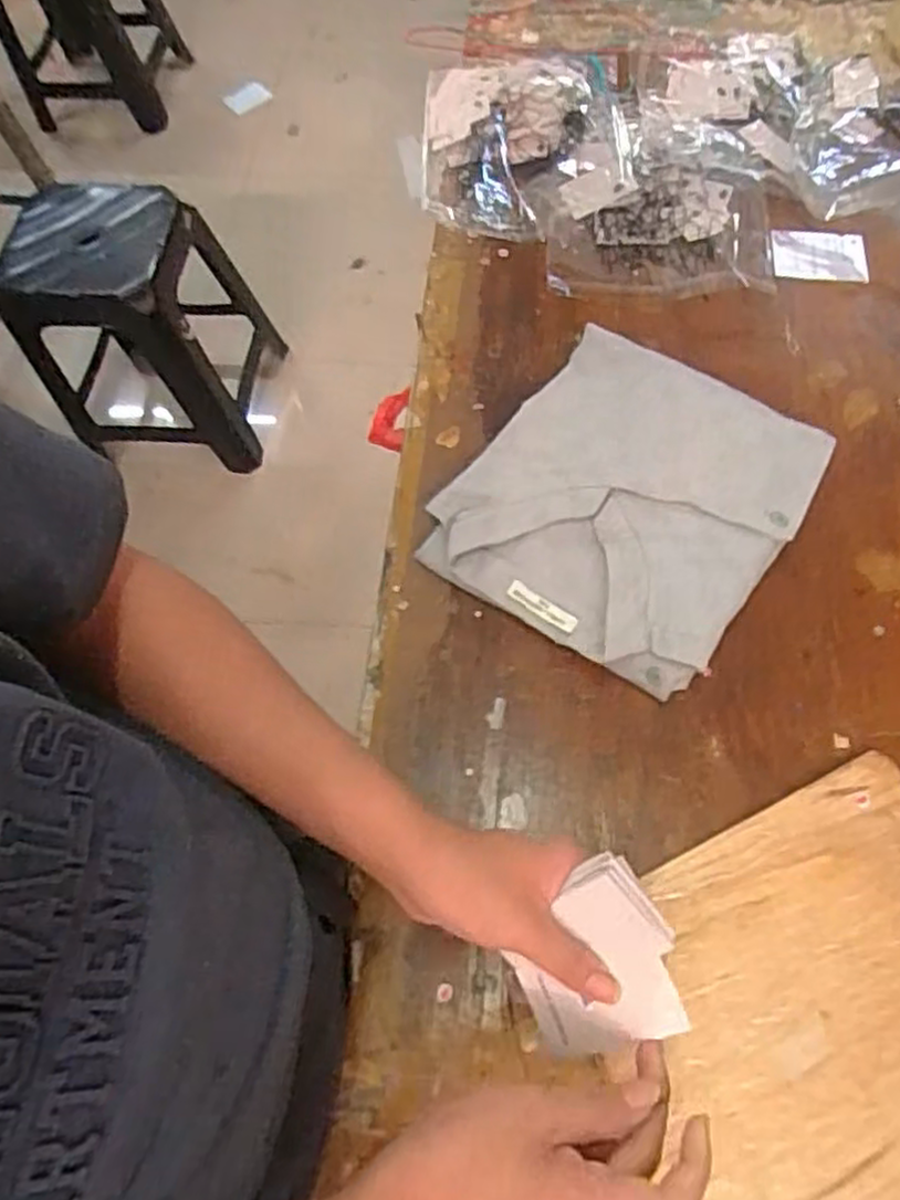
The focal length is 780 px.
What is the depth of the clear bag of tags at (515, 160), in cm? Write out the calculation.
Endpoints: (421, 148), (633, 148)
Physical size ≈ 25.2 cm
Size in the image = 633 - 421 = 212 px
Distance from the camera = focal length * physical size / size in the image = 780 * 25.2 / 212 = 92.7 cm
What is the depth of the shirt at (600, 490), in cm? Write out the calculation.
Endpoints: (498, 433), (761, 581)
Physical size ≈ 26.5 cm
Size in the image = sqrt((761 - 498)^2 + (581 - 433)^2) = 302 px
Distance from the camera = focal length * physical size / size in the image = 780 * 26.5 / 302 = 68.4 cm
